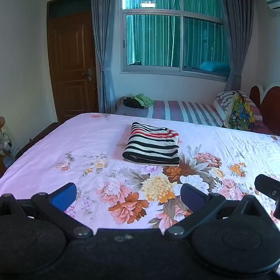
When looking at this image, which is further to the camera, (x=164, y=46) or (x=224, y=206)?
(x=164, y=46)

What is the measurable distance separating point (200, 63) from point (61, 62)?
6.991 ft

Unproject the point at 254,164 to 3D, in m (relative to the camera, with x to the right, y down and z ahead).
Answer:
(0.534, 0.103, 0.601)

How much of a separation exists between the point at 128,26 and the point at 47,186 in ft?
7.63

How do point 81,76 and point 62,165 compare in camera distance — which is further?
point 81,76

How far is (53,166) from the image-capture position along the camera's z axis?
0.54 m

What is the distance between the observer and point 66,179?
1.612 feet

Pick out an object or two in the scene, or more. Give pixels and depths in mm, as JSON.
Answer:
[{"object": "colourful bag", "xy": [240, 114], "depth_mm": 1527}, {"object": "door", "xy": [71, 64], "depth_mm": 2117}, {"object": "pink floral bedsheet", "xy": [47, 155], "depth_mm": 592}, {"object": "striped sheet", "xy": [185, 111], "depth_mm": 1900}]

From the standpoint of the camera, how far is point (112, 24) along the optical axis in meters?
1.76

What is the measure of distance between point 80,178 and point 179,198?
32.8cm

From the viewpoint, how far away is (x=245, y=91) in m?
1.98

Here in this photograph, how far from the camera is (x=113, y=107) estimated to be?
226.2 cm

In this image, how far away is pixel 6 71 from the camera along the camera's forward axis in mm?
1371

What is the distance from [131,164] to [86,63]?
2.07 meters

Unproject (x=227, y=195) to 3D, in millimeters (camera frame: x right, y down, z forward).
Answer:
(293, 179, 457)

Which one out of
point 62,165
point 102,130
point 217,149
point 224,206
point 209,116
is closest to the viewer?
point 224,206

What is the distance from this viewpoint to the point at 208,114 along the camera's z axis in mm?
1848

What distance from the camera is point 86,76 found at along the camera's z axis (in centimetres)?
219.5
